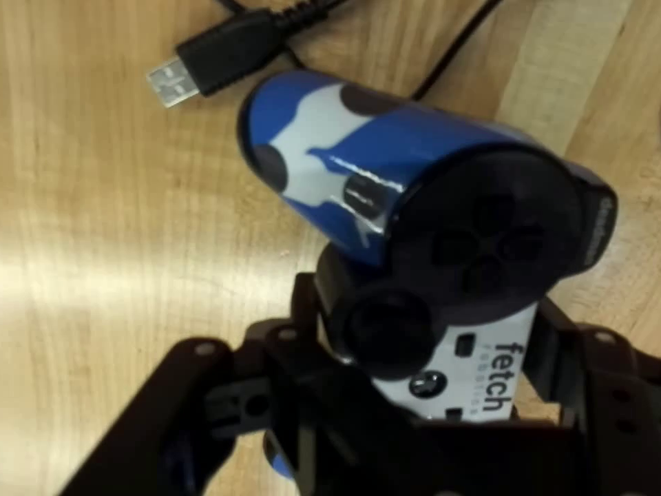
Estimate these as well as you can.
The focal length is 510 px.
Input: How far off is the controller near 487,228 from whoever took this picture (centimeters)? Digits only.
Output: 11
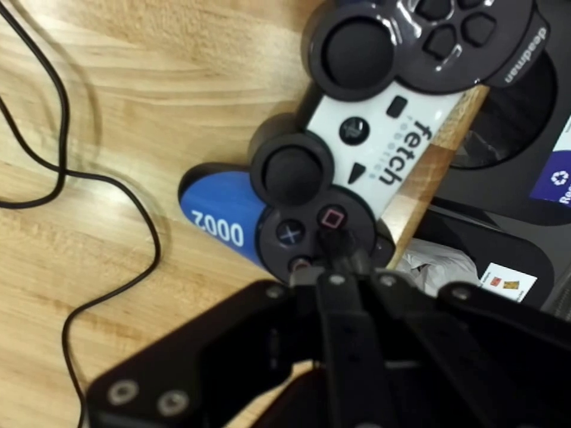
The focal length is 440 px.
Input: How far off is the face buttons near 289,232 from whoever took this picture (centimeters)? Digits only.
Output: 17
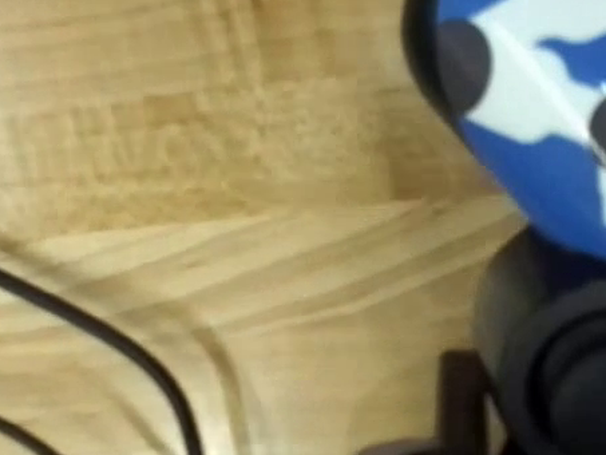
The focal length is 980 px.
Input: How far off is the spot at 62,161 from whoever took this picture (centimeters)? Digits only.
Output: 21
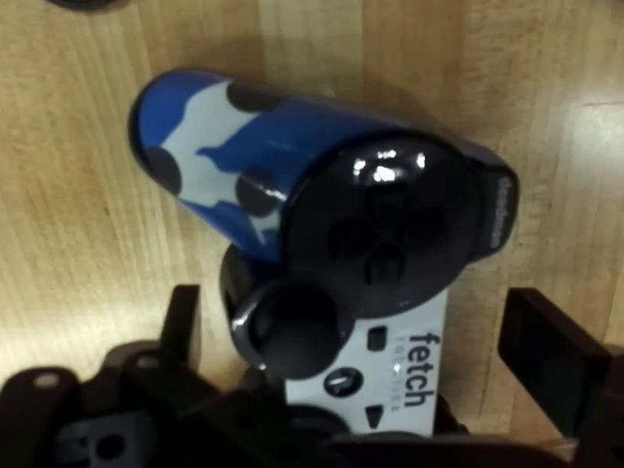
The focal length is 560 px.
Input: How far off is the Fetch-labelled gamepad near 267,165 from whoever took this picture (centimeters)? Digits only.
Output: 12
